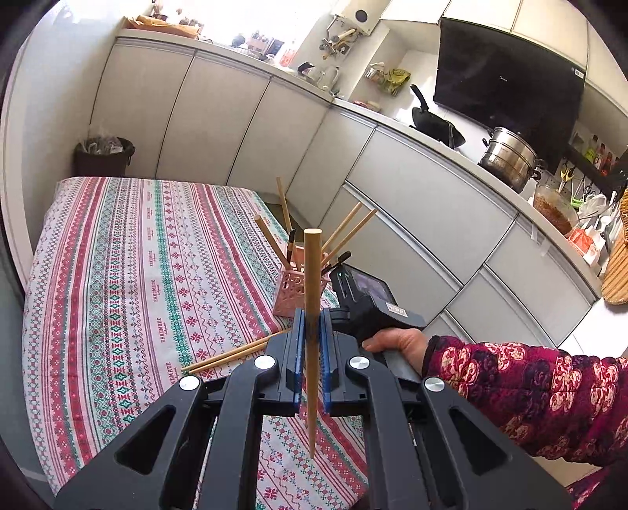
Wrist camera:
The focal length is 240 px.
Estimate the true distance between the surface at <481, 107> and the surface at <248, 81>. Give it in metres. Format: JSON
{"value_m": 1.245}
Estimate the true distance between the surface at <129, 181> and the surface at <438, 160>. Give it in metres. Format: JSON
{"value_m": 1.006}
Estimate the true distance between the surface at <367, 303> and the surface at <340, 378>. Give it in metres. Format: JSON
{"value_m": 0.152}
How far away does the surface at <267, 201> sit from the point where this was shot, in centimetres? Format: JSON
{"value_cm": 146.8}
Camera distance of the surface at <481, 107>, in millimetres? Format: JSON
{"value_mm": 924}
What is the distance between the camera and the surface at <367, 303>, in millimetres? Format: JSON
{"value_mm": 221}
